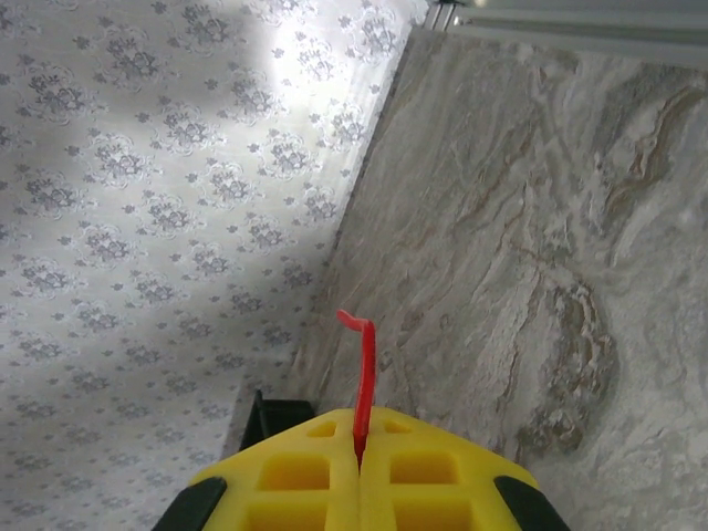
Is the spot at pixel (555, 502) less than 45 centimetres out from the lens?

Yes.

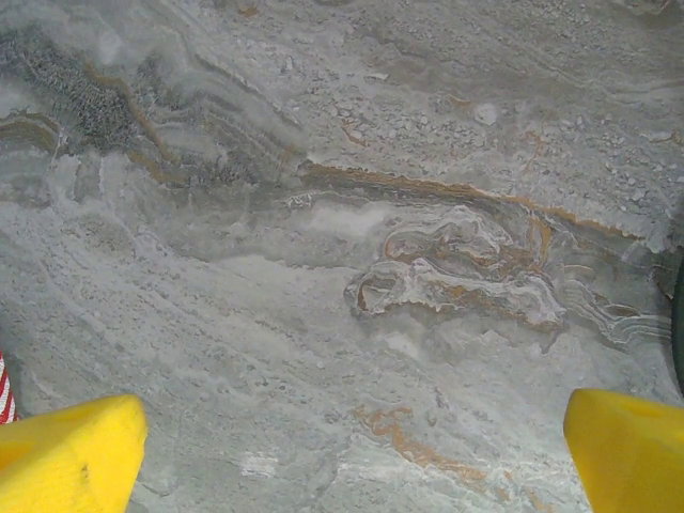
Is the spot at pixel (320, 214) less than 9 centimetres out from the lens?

No.

